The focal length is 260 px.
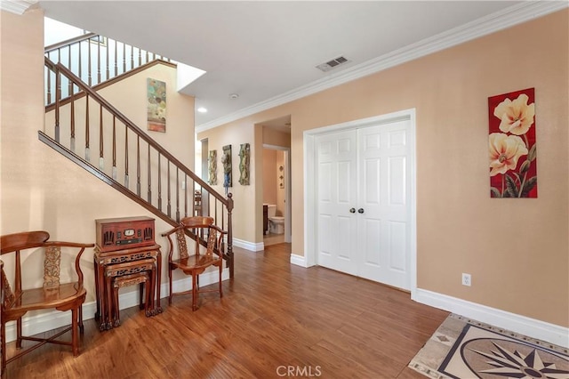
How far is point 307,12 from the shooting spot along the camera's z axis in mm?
2281

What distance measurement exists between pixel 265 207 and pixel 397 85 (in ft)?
15.2

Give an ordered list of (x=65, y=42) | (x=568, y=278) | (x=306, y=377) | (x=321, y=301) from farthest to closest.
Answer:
(x=65, y=42), (x=321, y=301), (x=568, y=278), (x=306, y=377)

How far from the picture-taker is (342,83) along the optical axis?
357 cm

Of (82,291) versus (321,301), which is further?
(321,301)

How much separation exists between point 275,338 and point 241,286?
1.24 meters

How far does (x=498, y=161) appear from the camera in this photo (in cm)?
237

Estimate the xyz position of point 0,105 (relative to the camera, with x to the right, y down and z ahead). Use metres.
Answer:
(-2.35, -0.70, 2.11)

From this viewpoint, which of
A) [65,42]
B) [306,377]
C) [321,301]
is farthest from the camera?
[65,42]

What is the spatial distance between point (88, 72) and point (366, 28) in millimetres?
3608

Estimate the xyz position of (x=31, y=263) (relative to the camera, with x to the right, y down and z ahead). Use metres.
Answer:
(-2.20, 0.65, 2.22)

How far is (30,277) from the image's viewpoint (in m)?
2.20

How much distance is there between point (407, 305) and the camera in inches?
110

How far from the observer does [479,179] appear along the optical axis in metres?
2.48

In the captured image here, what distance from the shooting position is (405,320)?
8.13 ft

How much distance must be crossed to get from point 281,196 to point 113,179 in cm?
498

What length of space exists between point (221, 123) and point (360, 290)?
4514 mm

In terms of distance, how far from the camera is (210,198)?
6172mm

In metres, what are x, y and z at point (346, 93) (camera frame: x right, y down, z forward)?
(0.86, -1.33, 3.54)

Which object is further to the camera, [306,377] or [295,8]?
[295,8]

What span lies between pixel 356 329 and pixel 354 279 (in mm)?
1272

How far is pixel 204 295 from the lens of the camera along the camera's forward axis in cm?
307

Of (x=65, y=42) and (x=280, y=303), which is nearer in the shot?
(x=280, y=303)
